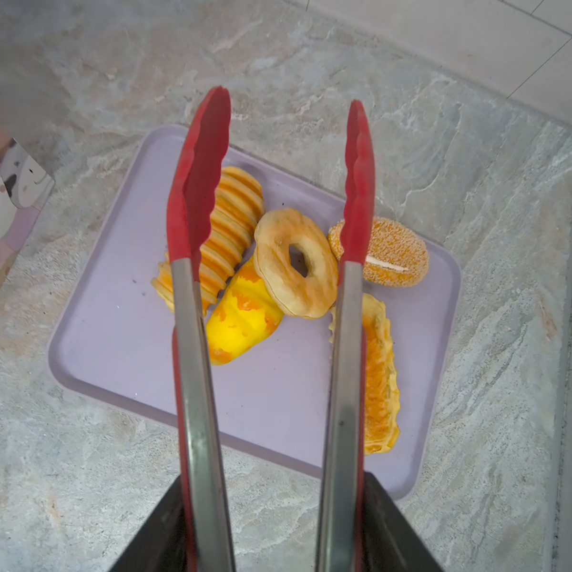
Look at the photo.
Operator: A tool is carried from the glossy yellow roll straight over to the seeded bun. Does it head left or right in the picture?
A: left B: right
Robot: B
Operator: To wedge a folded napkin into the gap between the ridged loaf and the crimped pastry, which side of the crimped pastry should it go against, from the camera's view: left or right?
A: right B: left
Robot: B
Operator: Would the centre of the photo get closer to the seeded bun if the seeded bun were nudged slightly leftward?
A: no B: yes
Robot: B
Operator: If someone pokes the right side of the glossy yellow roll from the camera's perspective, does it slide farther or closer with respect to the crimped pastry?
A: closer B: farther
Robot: B
